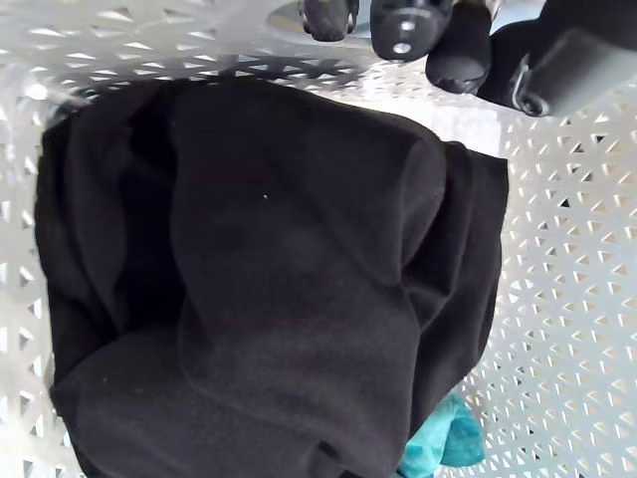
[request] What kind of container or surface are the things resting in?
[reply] They are in a white plastic basket with small triangular holes.
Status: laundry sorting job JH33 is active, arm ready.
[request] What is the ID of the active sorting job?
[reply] The active sorting job is JH33.
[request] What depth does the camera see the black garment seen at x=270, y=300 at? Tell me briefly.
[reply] Roughly 0.076 metres from the viewpoint.
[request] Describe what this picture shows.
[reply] A crumpled black piece of fabric lies in a white perforated basket, with a bit of teal cloth showing beneath it and dark gripper fingers at the top edge.
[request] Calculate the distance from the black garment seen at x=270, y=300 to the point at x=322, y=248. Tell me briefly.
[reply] ~0.019 metres
